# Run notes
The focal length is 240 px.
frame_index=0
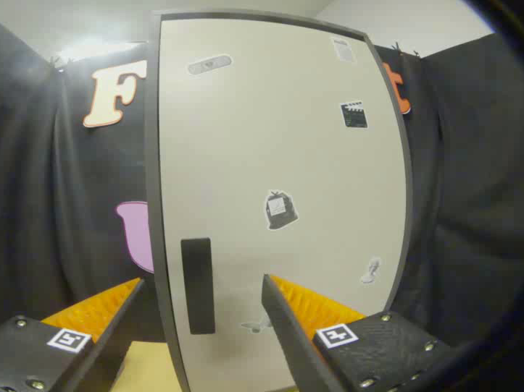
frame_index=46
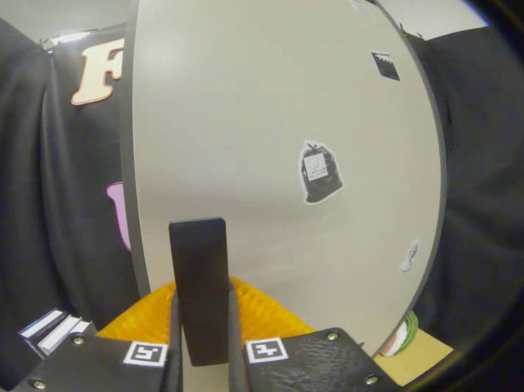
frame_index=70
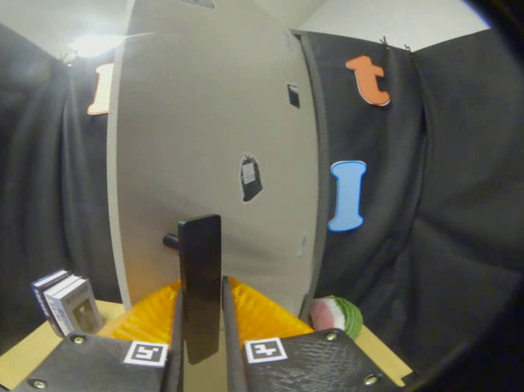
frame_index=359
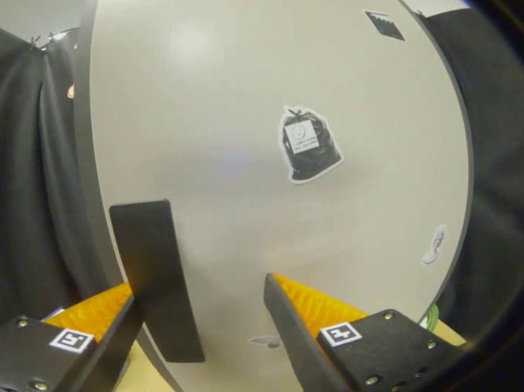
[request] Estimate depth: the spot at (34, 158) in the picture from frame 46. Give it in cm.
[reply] 47.2
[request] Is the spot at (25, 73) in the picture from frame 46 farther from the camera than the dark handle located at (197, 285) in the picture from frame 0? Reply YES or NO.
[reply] YES.
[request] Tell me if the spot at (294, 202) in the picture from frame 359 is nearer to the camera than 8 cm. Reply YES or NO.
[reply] NO.
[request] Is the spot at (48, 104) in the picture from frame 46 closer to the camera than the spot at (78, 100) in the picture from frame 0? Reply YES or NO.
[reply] YES.
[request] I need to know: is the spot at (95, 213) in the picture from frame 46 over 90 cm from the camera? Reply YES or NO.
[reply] NO.
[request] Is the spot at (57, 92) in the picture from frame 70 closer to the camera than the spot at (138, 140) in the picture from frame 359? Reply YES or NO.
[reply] NO.
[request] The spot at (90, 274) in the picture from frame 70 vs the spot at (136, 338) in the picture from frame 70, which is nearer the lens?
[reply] spot at (136, 338) in the picture from frame 70
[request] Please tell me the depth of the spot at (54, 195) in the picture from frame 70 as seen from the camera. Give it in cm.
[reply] 67.6
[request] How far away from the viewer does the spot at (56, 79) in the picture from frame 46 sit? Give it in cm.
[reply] 50.9
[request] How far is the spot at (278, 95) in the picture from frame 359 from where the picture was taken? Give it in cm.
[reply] 14.2
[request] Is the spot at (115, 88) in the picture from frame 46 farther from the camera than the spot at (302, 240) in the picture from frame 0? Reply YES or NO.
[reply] YES.
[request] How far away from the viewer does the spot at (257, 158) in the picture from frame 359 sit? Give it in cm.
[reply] 14.3
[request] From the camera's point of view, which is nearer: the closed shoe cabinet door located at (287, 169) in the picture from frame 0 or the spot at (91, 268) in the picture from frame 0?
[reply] closed shoe cabinet door located at (287, 169) in the picture from frame 0
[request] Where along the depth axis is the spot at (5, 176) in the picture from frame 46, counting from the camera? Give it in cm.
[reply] 37.6
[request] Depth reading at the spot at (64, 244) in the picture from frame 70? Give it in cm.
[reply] 70.9
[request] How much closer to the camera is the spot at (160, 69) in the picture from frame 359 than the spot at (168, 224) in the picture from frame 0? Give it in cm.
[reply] 10.8
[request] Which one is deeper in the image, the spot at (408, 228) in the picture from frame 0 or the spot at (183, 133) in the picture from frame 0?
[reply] spot at (408, 228) in the picture from frame 0
